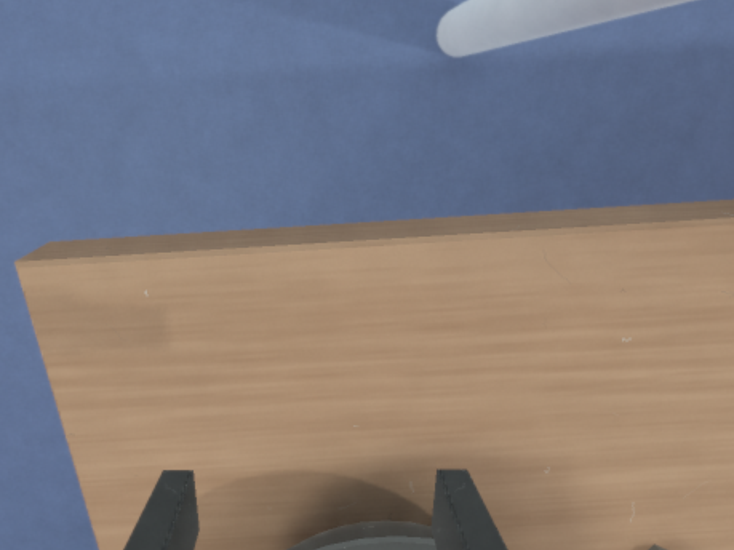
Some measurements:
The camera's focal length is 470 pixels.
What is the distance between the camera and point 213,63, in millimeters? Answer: Point 213,63 sits about 918 mm away.
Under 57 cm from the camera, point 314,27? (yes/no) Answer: no
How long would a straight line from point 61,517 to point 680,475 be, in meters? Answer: Close to 1.586 m.
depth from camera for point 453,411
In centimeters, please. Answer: That's 21.0 cm.
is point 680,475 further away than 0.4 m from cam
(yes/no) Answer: no
